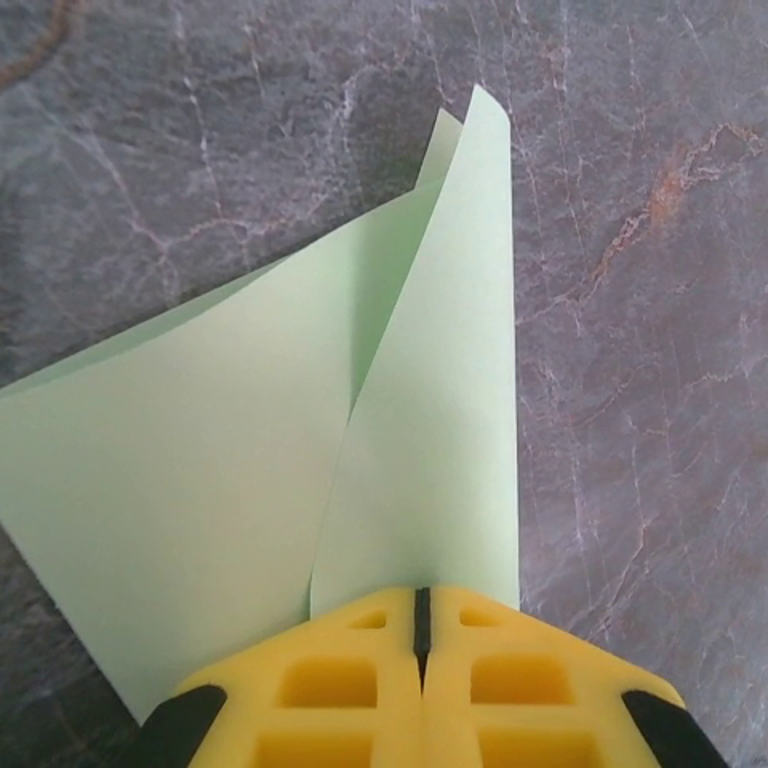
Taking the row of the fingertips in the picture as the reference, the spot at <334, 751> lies below it.
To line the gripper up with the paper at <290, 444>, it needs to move 1.6 cm to the left.
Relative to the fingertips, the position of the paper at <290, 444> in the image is higher.
